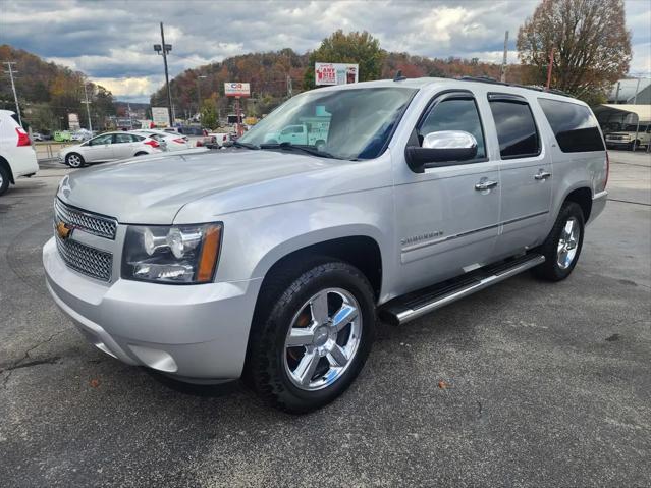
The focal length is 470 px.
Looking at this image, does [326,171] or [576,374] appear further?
[576,374]

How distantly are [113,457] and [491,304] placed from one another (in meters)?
3.27

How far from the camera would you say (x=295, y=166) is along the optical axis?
2.57 meters

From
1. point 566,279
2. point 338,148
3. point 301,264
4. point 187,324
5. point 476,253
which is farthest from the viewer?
point 566,279

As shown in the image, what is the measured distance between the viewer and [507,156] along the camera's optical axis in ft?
11.9

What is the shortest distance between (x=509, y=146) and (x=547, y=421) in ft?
6.85

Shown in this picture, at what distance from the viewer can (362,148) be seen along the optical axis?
9.27 ft

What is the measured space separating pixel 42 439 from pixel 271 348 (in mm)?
1258

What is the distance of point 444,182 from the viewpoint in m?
3.02

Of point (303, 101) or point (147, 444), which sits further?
point (303, 101)

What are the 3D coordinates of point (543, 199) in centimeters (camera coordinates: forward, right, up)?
(406, 190, 39)

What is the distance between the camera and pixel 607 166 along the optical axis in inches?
205

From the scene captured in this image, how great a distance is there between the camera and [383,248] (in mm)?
2719

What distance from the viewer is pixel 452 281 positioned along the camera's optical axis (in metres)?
3.52

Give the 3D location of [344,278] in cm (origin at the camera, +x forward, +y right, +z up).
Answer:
(251, 10, -19)

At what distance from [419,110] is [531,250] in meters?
2.32

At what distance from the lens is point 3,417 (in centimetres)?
252

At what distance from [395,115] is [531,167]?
153cm

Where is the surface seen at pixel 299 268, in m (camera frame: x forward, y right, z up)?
(2.37, -0.13, -0.12)

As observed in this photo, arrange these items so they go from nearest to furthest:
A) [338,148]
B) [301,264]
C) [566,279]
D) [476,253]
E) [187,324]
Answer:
[187,324], [301,264], [338,148], [476,253], [566,279]

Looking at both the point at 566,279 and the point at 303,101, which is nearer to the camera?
the point at 303,101

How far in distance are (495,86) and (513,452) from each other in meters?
2.72

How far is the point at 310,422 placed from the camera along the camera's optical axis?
251 centimetres
